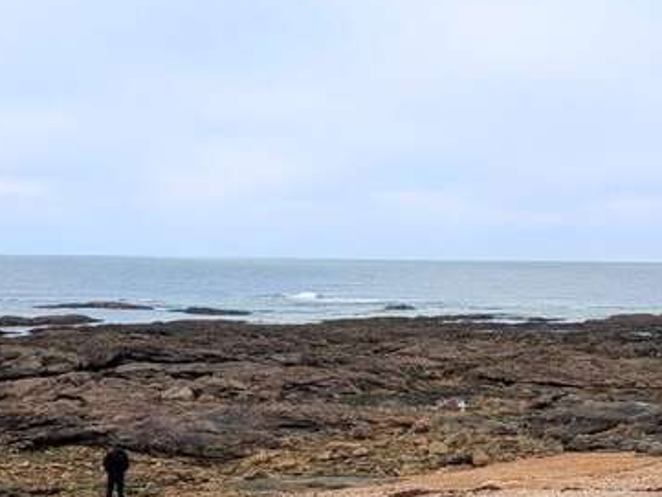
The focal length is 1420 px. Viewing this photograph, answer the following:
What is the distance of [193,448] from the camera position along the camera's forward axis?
102 feet

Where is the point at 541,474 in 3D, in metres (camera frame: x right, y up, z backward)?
(3.97, -4.25, -26.30)

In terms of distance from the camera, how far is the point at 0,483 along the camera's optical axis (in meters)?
27.7

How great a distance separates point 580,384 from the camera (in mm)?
42700

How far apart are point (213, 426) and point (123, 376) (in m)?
13.2

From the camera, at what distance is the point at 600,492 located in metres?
20.3

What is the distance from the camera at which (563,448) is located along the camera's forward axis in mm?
30776

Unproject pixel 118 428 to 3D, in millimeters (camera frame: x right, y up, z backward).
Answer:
(-4828, -4169, -33258)

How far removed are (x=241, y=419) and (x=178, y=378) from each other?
1143 cm

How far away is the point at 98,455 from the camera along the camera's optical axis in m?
31.3

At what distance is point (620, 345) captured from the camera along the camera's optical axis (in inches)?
2389

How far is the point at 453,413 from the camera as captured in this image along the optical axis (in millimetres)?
36998

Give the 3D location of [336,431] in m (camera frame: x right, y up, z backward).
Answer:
(0.15, -4.29, -33.15)

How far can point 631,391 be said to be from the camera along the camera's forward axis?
4002cm
